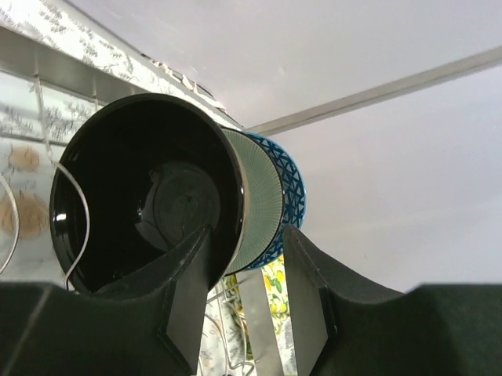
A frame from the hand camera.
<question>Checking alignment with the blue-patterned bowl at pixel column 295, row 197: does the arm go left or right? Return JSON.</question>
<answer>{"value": "right"}</answer>
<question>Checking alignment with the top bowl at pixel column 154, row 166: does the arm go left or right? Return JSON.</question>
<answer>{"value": "left"}</answer>
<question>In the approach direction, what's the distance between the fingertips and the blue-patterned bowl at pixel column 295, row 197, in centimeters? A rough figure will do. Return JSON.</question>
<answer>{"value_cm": 8}</answer>
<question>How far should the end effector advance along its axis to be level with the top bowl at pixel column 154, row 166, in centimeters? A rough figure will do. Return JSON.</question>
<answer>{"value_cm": 5}</answer>
